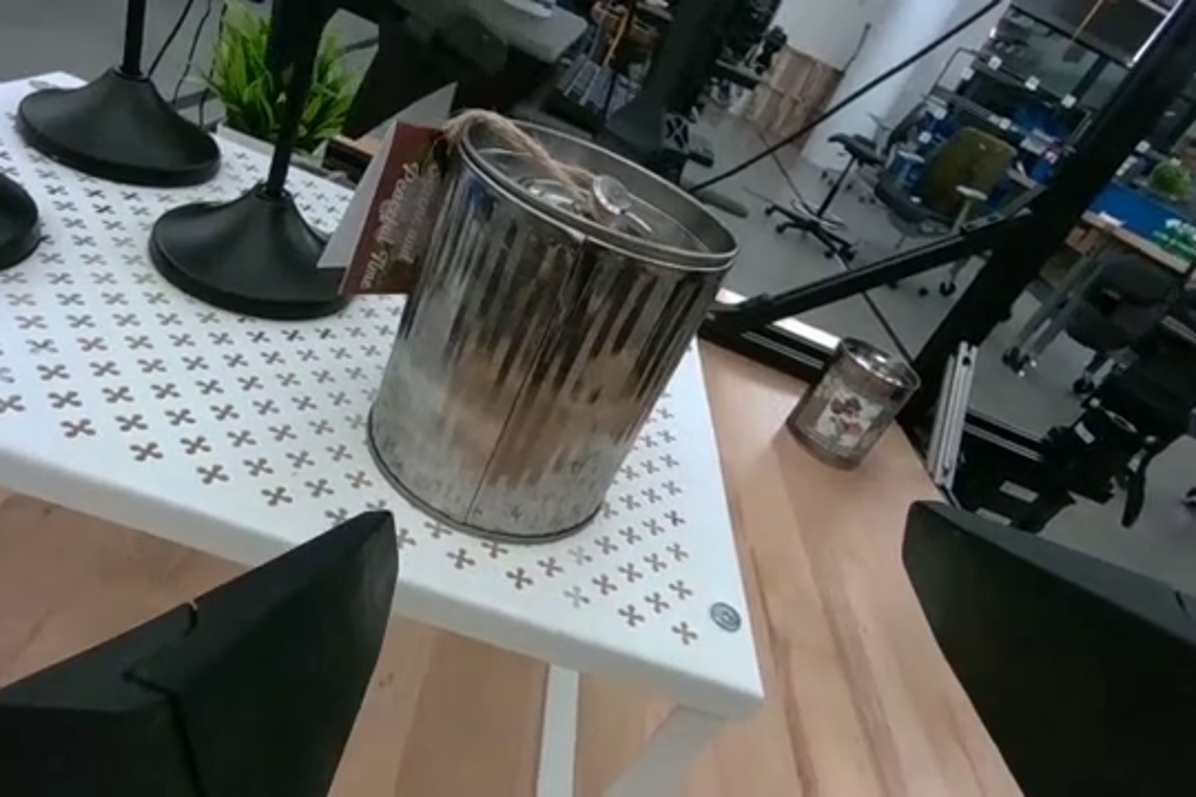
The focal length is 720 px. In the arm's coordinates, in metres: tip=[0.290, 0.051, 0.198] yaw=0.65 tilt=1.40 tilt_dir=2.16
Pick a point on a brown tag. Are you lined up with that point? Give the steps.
Brown tag: at (384, 231)
Where the gripper would land if lowered vertically: (502, 781)
Error right in the image: about -0.065 m
Error up in the image: about 0.102 m
Image right, in the arm's axes = (cos(yaw), sin(yaw)) = (cos(0.65), sin(0.65)) = (0.796, 0.605)
Image up, in the arm's axes = (-sin(yaw), cos(yaw)) = (-0.605, 0.796)
Move = error right * image right + error up * image up = -0.065 * (0.796, 0.605) + 0.102 * (-0.605, 0.796) = (-0.113, 0.042) m
New position = tip + move = (0.290, 0.051) + (-0.113, 0.042) = (0.177, 0.093) m
Distance to move = sqrt((-0.113)^2 + 0.042^2) = 0.121 m
Lined up (within 0.02 m)? 0.121 >= 0.02, so no
